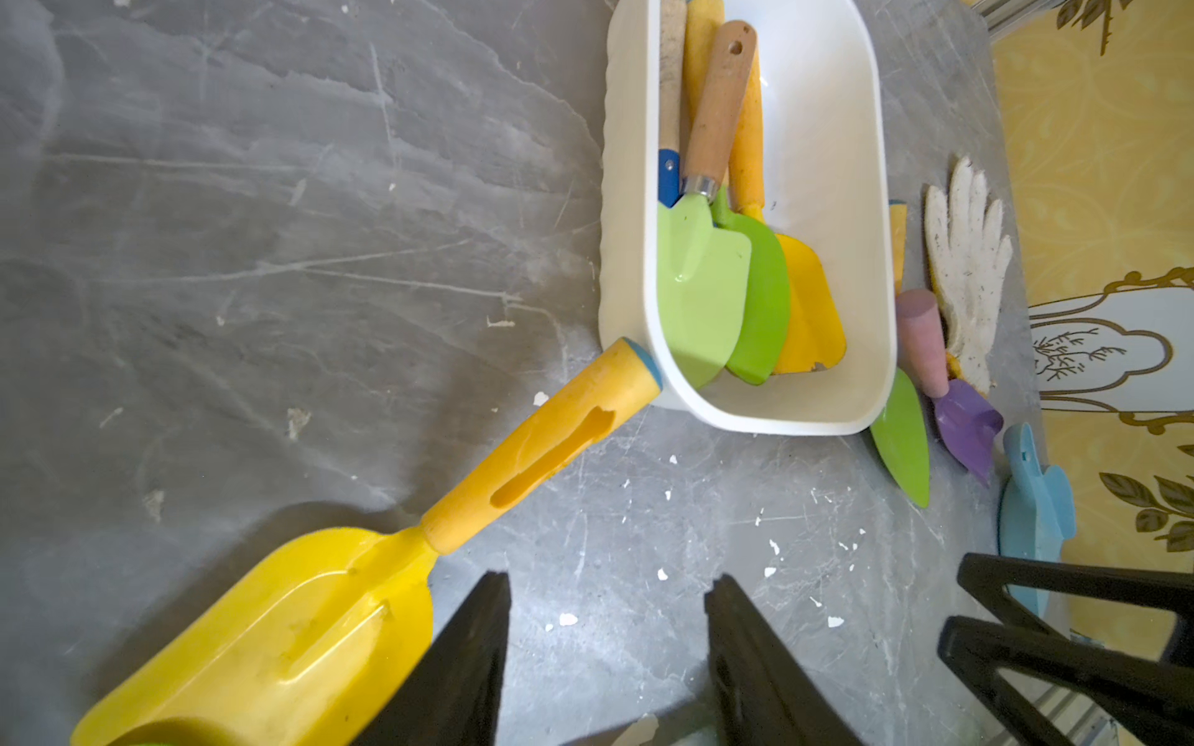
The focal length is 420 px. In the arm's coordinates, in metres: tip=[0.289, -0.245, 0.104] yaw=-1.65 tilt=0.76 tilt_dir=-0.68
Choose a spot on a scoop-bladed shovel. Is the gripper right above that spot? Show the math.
Scoop-bladed shovel: at (464, 514)
Where the gripper would land: (491, 513)
Gap right in the image ≈ -0.018 m
Gap up in the image ≈ 0.006 m
Image right, in the arm's axes = (cos(yaw), sin(yaw)) = (cos(-1.65), sin(-1.65)) = (-0.079, -0.997)
Image up, in the arm's axes = (-sin(yaw), cos(yaw)) = (0.997, -0.079)
Move = gap right * image right + gap up * image up = -0.018 * (-0.079, -0.997) + 0.006 * (0.997, -0.079) = (0.007, 0.017) m
Goal = tip + move = (0.289, -0.245) + (0.007, 0.017) = (0.296, -0.228) m
Distance to move = sqrt(0.007^2 + 0.017^2) = 0.018 m
Lined up (within 0.02 m)? 0.018 < 0.02, so yes
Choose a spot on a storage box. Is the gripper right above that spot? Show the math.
Storage box: at (830, 130)
Where the gripper would land: (491, 513)
Gap right in the image ≈ 0.198 m
Gap up in the image ≈ 0.208 m
Image right, in the arm's axes = (cos(yaw), sin(yaw)) = (cos(-1.65), sin(-1.65)) = (-0.079, -0.997)
Image up, in the arm's axes = (-sin(yaw), cos(yaw)) = (0.997, -0.079)
Move = gap right * image right + gap up * image up = 0.198 * (-0.079, -0.997) + 0.208 * (0.997, -0.079) = (0.192, -0.214) m
Goal = tip + move = (0.289, -0.245) + (0.192, -0.214) = (0.481, -0.459) m
Distance to move = sqrt(0.192^2 + (-0.214)^2) = 0.288 m
Lined up (within 0.02 m)? 0.288 >= 0.02, so no
